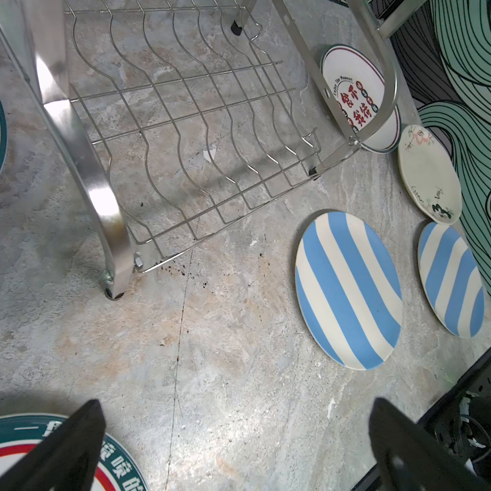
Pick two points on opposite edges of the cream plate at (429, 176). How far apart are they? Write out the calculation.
True span ≈ 19.8 cm
Edge pixels: (407, 125), (449, 224)
Span in pixels = sqrt((449 - 407)^2 + (224 - 125)^2) = 108 px
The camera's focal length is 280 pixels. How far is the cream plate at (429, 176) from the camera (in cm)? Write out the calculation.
Depth = focal length * true span / span in pixels = 280 * 19.8 / 108 = 51.3 cm
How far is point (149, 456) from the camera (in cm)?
23.2
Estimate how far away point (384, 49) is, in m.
0.274
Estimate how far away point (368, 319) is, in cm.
38.8
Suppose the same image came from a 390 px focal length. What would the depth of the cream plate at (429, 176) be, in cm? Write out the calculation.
Depth = focal length * true span / span in pixels = 390 * 19.8 / 108 = 71.5 cm
